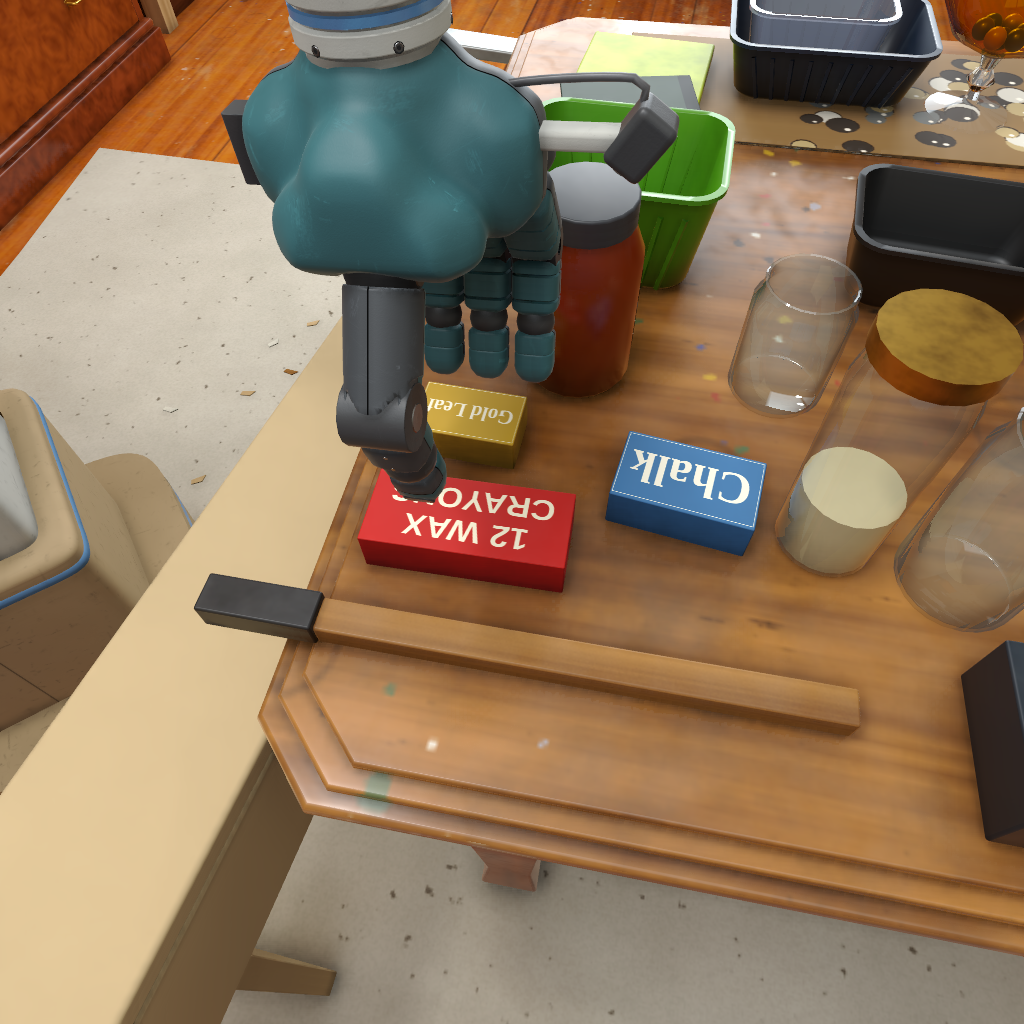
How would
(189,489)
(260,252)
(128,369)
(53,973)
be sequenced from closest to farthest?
(53,973), (189,489), (128,369), (260,252)

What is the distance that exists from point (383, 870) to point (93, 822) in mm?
644

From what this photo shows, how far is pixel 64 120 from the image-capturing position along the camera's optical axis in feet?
7.063

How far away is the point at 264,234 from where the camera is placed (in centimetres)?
197.8

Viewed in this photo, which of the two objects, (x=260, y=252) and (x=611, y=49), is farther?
(x=260, y=252)

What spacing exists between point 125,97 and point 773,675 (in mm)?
2774

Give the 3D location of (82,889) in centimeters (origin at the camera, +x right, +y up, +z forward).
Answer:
(-30.3, -26.7, 52.1)

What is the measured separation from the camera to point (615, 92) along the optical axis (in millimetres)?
829

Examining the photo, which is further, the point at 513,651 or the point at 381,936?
the point at 381,936

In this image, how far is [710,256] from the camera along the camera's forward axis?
705 mm

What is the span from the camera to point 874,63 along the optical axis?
2.595 ft

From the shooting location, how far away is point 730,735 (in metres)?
0.449

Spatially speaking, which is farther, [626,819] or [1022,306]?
[1022,306]

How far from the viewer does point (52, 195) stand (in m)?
2.106

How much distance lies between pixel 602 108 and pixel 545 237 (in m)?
0.374

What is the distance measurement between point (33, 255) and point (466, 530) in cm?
202.5

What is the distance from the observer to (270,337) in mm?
1754

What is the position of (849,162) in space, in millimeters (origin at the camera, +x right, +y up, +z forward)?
(361, 374, 789)

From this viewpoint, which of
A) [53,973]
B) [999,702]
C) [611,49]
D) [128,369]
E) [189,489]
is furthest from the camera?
[128,369]

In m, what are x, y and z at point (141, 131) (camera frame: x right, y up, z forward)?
(-1.151, 1.182, 2.290)

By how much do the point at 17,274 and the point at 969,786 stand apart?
89.33 inches

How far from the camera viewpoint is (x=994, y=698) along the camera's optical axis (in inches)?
16.73

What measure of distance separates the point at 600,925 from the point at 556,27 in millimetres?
1240
